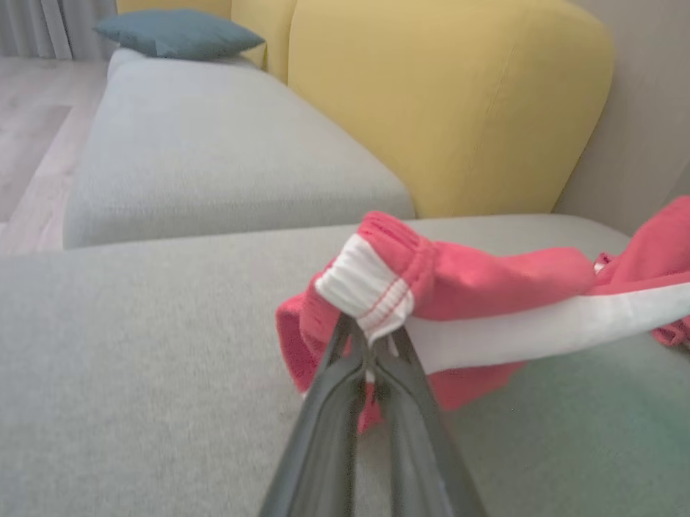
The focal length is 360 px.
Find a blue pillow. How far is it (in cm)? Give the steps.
Location: (183, 34)
Edges: (101, 34), (256, 34)
Size in pixels = 256 - 101 = 155 px
True size ~ 57.9 cm
Depth = focal length * true size / size in pixels = 360 * 57.9 / 155 = 134.5 cm
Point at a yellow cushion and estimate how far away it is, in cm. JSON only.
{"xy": [460, 83], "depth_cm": 59.9}
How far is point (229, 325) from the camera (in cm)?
26.9
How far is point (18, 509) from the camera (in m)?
0.16
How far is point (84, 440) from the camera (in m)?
0.19
